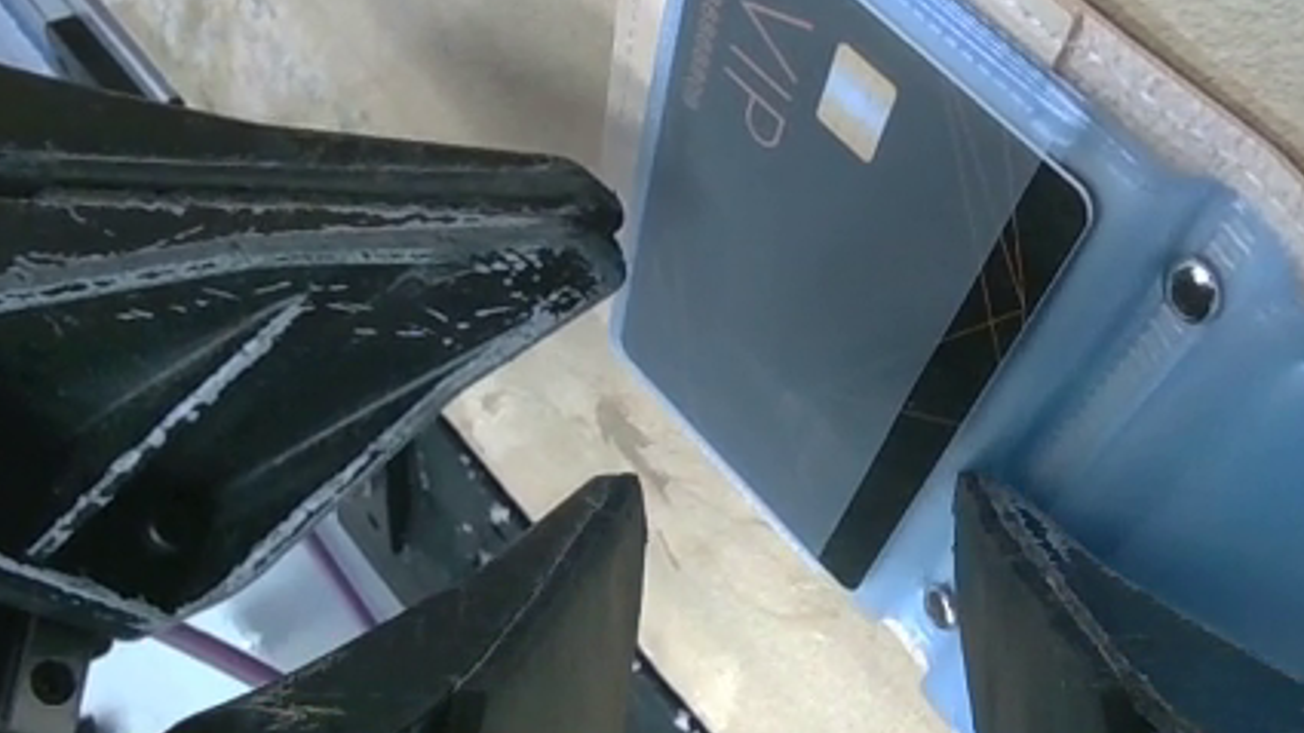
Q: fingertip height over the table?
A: 2.1 cm
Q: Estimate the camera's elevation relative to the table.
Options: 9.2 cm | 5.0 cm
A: 9.2 cm
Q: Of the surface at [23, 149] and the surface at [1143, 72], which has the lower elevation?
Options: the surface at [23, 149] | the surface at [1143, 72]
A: the surface at [1143, 72]
